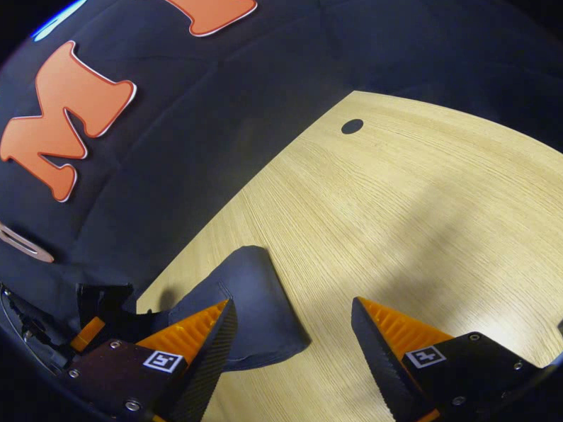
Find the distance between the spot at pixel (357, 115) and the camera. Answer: 0.423 meters from the camera.
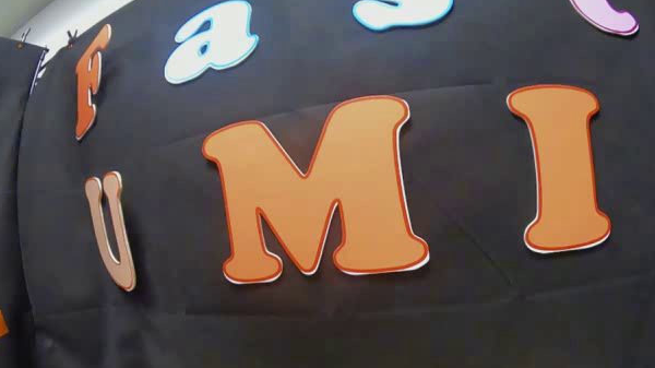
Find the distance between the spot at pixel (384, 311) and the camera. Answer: 0.477 meters from the camera.
